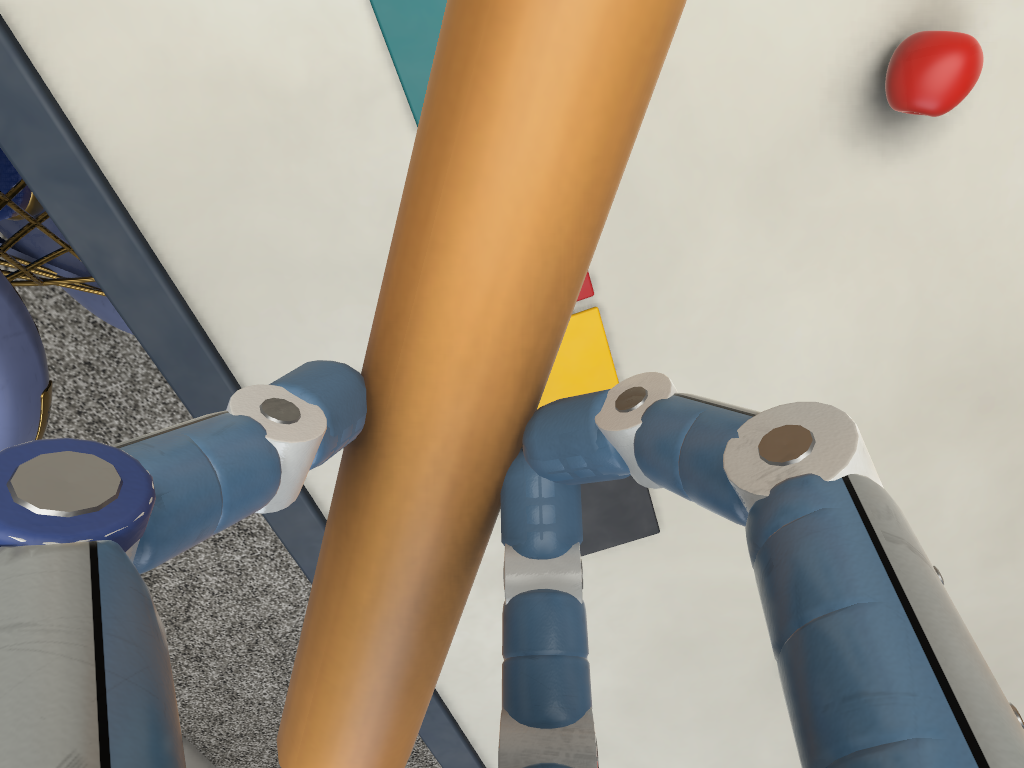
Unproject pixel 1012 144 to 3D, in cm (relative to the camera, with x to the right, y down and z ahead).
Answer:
(39.5, -18.9, 45.3)

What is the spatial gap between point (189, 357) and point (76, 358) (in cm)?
117.5

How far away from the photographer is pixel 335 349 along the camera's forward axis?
49.0 centimetres

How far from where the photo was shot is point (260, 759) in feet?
6.992

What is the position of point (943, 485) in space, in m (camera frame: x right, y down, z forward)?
(0.462, 0.109, 0.614)

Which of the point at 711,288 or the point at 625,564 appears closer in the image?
the point at 711,288

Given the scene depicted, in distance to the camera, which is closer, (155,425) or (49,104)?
(49,104)

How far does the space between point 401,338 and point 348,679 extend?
87 millimetres

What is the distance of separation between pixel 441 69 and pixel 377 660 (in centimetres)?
12.5

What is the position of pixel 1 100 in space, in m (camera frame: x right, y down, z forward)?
(-0.338, -0.188, 0.380)

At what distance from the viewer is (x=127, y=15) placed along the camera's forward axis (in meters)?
0.372

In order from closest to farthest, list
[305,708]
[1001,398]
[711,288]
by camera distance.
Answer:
[305,708] → [711,288] → [1001,398]

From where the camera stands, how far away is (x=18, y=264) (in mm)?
814

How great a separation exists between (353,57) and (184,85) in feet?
0.385

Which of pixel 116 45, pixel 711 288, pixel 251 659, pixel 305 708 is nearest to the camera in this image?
pixel 305 708

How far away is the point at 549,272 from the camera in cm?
10.3

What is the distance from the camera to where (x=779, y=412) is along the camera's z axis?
3.27 inches

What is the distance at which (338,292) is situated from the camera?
468 mm

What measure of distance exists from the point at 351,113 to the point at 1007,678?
1.062 meters

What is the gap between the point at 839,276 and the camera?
494 mm

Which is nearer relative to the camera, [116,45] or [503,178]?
[503,178]

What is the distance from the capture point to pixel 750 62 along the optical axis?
1.352 ft

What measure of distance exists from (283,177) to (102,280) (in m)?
0.163
